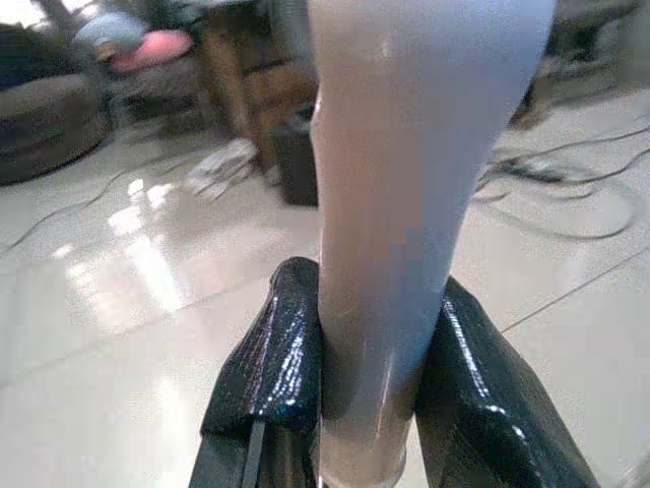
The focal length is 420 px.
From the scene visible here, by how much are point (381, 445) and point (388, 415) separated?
0.01m

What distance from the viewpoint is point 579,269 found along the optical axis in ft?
3.45

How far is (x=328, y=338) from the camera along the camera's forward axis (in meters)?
0.07

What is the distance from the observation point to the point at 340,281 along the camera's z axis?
0.06 meters

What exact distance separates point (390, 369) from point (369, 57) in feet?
0.16

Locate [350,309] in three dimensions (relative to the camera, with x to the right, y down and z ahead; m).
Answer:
(0.003, 0.010, 0.062)

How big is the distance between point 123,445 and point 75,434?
0.12 meters

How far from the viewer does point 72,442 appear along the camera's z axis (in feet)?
2.88

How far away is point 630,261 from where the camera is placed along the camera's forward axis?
1.05 m

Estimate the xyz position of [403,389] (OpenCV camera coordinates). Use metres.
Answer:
(0.013, 0.026, 0.073)

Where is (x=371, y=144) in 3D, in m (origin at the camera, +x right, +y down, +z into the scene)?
(0.007, -0.016, 0.065)

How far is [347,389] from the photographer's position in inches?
2.80

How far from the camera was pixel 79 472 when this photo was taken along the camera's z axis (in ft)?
2.74

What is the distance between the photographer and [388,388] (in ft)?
0.23

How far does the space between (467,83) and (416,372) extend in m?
0.05

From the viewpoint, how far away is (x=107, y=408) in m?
0.93

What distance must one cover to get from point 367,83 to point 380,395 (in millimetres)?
51
